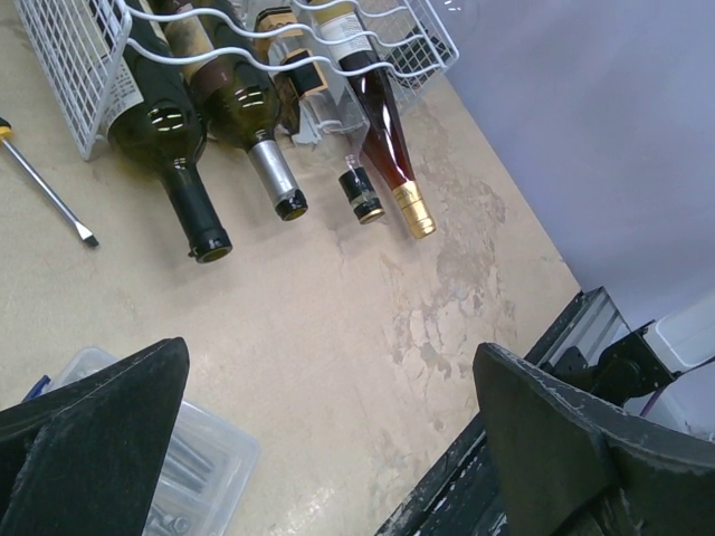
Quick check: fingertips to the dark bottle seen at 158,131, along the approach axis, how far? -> Approximately 9.2 in.
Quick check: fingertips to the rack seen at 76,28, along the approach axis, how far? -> Approximately 10.9 in.
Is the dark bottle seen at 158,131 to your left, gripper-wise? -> Yes.
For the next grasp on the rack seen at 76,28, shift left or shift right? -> My answer: left.
